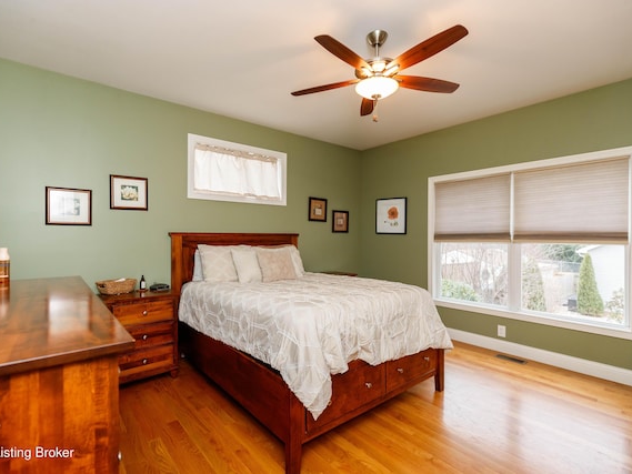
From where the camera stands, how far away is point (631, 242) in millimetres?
2928

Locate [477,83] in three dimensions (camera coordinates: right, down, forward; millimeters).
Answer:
(1436, -1372, 2951)

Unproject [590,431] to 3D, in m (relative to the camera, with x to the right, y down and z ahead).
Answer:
(1.82, 1.30, 2.22)

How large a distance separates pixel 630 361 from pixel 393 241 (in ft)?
8.58

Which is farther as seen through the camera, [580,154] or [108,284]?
[580,154]

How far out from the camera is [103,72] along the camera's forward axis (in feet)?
8.83

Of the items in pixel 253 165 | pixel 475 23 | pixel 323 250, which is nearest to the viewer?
pixel 475 23

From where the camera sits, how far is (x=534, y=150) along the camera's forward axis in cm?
344

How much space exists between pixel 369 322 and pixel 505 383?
166cm

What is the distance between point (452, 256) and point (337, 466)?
3.06 meters

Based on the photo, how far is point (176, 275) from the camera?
3.26 metres

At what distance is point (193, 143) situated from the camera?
348 centimetres

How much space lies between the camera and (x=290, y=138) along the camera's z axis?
433 cm

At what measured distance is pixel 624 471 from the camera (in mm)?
1866

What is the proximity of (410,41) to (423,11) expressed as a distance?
29 centimetres

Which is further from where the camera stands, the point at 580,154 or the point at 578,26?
the point at 580,154

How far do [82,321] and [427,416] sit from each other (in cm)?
230

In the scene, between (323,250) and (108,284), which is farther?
(323,250)

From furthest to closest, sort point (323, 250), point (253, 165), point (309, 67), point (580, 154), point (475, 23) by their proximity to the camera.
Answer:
point (323, 250) > point (253, 165) > point (580, 154) > point (309, 67) > point (475, 23)

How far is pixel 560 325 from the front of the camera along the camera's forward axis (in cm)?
329

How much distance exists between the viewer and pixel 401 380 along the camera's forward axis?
2457mm

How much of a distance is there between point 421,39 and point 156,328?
3071mm

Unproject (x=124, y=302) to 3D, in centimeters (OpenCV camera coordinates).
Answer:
(-157, 54, 259)
